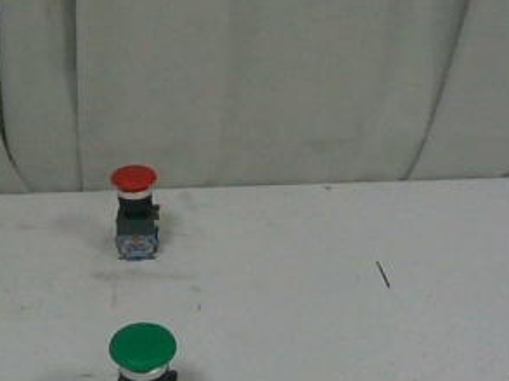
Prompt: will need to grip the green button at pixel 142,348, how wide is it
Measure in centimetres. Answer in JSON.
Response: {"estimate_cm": 3.6}

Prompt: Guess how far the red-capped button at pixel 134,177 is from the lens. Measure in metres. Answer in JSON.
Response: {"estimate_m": 0.571}

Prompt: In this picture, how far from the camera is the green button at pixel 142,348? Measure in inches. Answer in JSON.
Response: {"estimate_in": 15.1}

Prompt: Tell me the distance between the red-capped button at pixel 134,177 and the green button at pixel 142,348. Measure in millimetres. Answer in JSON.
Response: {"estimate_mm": 217}

